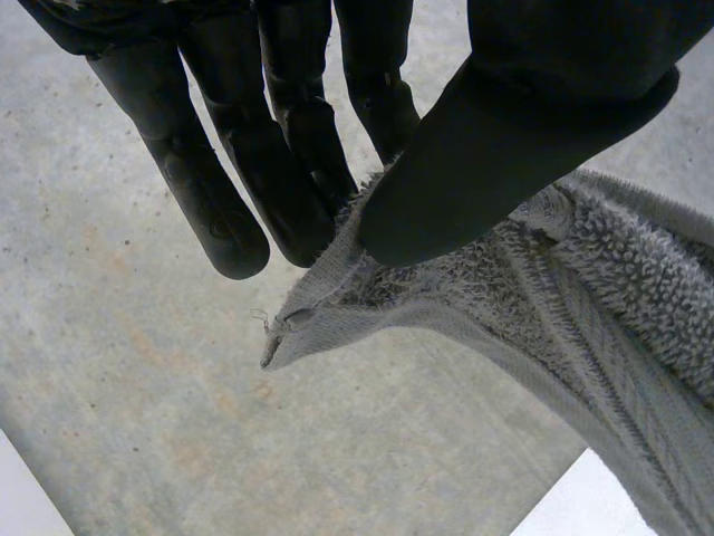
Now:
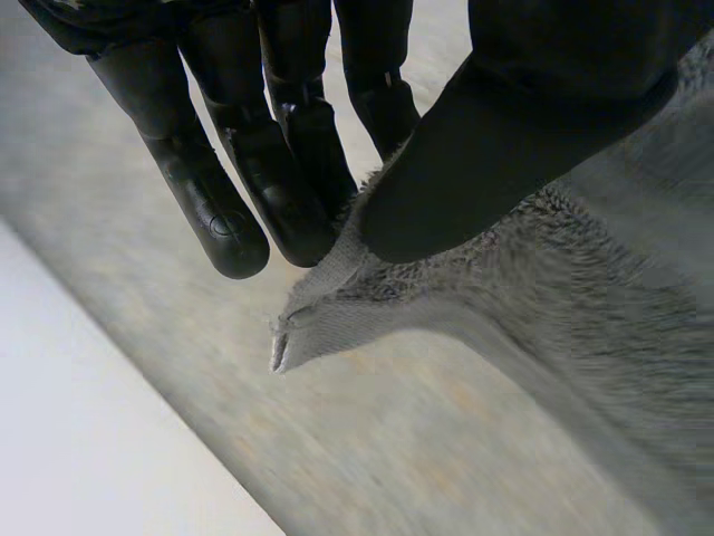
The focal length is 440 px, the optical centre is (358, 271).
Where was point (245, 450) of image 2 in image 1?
[22, 409]
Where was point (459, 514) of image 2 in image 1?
[193, 483]
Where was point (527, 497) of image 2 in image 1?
[246, 477]
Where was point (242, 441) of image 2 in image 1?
[21, 400]
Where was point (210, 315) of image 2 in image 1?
[21, 282]
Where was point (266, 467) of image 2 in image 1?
[38, 426]
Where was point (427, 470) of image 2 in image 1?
[179, 448]
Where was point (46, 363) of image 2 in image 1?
out of view
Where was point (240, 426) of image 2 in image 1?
[23, 386]
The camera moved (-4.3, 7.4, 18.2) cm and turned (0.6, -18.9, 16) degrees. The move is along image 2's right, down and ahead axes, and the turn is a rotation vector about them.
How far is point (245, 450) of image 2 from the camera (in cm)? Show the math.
In image 1: (22, 409)
Lens distortion: small
Corrected for the turn = (22, 409) rotated by (-0.6, 18.9, -16) degrees = (250, 449)
Parallax in x = 250 - 245 = 5 px, too small to triangulate
Estimated depth ~ 57.5 cm
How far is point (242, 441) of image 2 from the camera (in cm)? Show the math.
In image 1: (21, 400)
Lens distortion: small
Corrected for the turn = (21, 400) rotated by (-0.6, 18.9, -16) degrees = (247, 442)
Parallax in x = 247 - 242 = 5 px, too small to triangulate
Estimated depth ~ 57.9 cm
